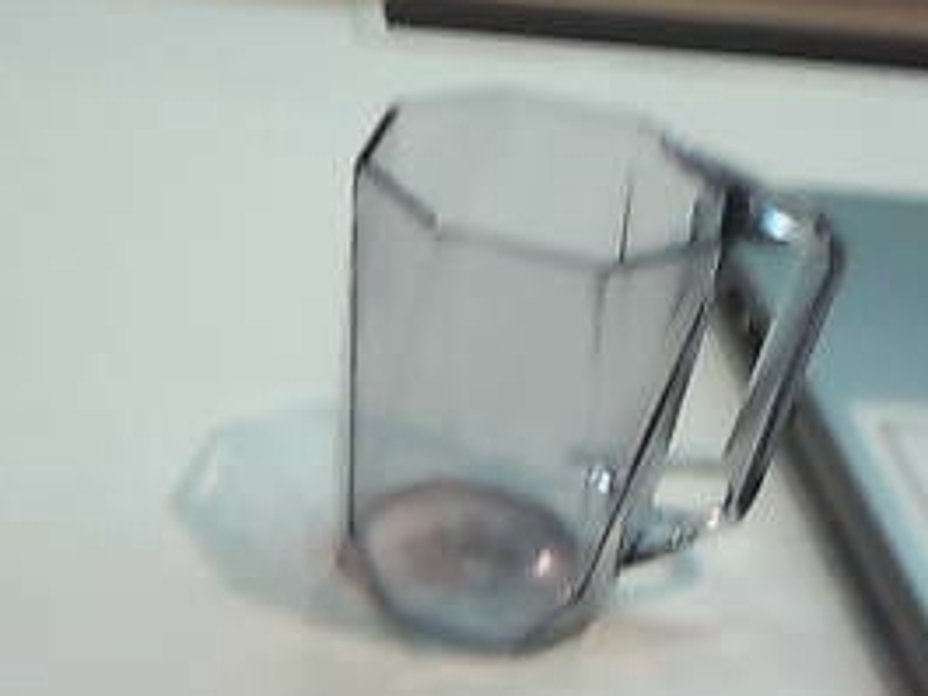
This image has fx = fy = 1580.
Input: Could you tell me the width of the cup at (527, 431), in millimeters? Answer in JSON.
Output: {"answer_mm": 101}
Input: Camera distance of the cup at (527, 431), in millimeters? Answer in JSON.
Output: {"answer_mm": 320}
